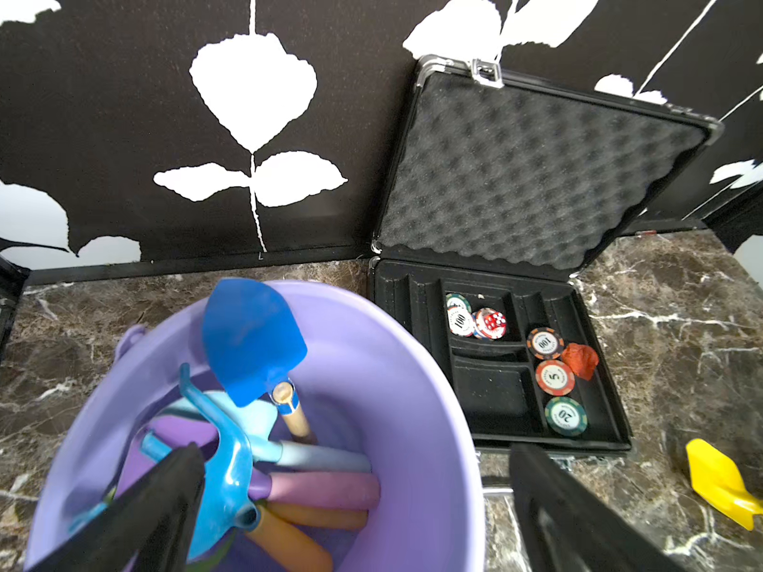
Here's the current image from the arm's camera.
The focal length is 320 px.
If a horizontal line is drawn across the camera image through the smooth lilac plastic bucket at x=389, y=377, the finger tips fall below it.
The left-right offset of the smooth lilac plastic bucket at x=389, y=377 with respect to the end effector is 26 millimeters right.
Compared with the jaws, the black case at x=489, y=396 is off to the right.
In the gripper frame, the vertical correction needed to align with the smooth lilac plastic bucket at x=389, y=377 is 79 millimeters down.
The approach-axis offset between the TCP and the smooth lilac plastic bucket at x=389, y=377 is 116 millimeters.
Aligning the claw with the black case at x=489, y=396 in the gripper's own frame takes 160 millimeters right and 199 millimeters down.
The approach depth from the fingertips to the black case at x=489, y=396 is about 215 millimeters.
